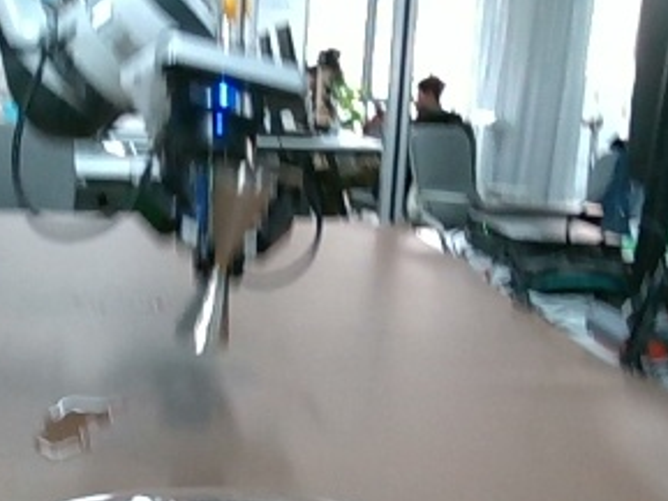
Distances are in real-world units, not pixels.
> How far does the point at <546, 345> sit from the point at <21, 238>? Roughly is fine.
Approximately 3 feet.
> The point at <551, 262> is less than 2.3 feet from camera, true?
no
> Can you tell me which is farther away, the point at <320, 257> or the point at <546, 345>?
The more distant is the point at <320, 257>.
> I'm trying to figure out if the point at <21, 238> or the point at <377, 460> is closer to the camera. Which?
I'd say the point at <377, 460>.
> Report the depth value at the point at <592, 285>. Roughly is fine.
Roughly 4 feet.
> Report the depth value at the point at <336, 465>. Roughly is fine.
The point at <336, 465> sits about 2 feet away.
